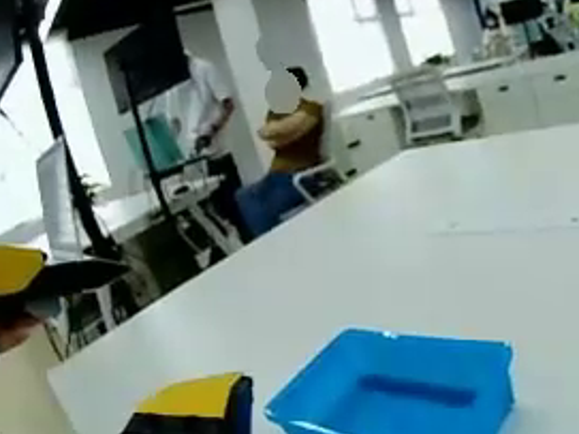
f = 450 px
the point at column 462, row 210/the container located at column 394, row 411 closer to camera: the container located at column 394, row 411
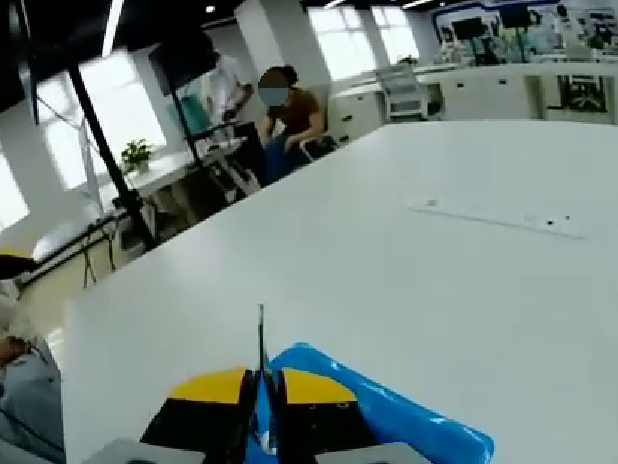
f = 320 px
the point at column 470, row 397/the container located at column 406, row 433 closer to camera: the container located at column 406, row 433
